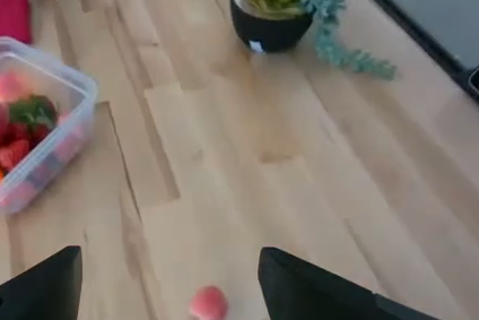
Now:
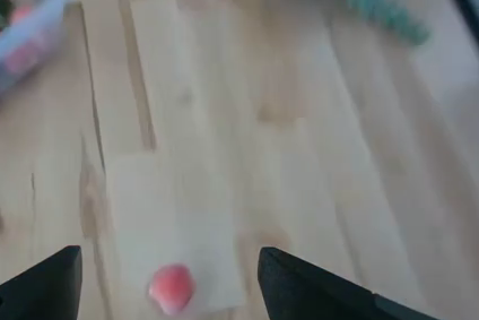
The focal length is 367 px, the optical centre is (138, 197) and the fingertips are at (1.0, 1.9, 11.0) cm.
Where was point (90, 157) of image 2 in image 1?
[128, 213]
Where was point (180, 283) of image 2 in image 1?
[214, 301]
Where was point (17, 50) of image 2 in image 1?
[63, 142]
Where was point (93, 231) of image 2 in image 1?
[138, 271]
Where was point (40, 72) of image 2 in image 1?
[82, 157]
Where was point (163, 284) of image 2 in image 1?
[200, 304]
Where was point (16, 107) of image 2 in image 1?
[67, 186]
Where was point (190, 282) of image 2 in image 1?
[223, 300]
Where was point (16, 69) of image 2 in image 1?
[64, 157]
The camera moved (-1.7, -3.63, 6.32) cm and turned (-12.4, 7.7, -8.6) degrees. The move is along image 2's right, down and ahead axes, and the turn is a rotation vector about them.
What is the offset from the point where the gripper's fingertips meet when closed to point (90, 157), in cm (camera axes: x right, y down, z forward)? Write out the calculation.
In image 1: (128, 213)
Lens distortion: small
With the camera's turn undone = (128, 213) rotated by (12.4, -7.7, 8.6) degrees = (81, 127)
Shift in y = 127 - 157 = -30 px
Pixels from centre = 127 - 197 = -70 px
Depth = (focal length · move down - pixels from centre · move ahead) / shift = (367 · (-3.63) - (-70) · 6.32) / (-30) = (-1332.21 - (-442.4)) / (-30) = -889.81 / (-30) = 29.7 cm
Right of the camera = (x - centre x) · depth / focal length = (90 - 138) · 29.7 / 367 = -3.9 cm
Down from the camera = (y - centre y) · depth / focal length = (157 - 197) · 29.7 / 367 = -3.2 cm
Offset = (right, down, depth) - fingertips = (-3.9, -3.2, 29.7) - (1.0, 1.9, 11.0) = (-4.9, -5.1, 18.7) cm
Between the fingers? no
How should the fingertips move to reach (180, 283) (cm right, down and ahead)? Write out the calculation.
In image 1: (214, 301)
Lens distortion: small
With the camera's turn undone = (214, 301) rotated by (12.4, -7.7, 8.6) degrees = (152, 224)
Shift in y = 224 - 283 = -59 px
Pixels from centre = 224 - 197 = 27 px
Depth = (focal length · move down - pixels from centre · move ahead) / shift = (367 · (-3.63) - 27 · 6.32) / (-59) = (-1332.21 - 170.64) / (-59) = -1502.85 / (-59) = 25.5 cm
Right of the camera = (x - centre x) · depth / focal length = (180 - 138) · 25.5 / 367 = 2.9 cm
Down from the camera = (y - centre y) · depth / focal length = (283 - 197) · 25.5 / 367 = 6.0 cm
Offset = (right, down, depth) - fingertips = (2.9, 6.0, 25.5) - (1.0, 1.9, 11.0) = (1.9, 4.1, 14.5) cm
Between the fingers? no
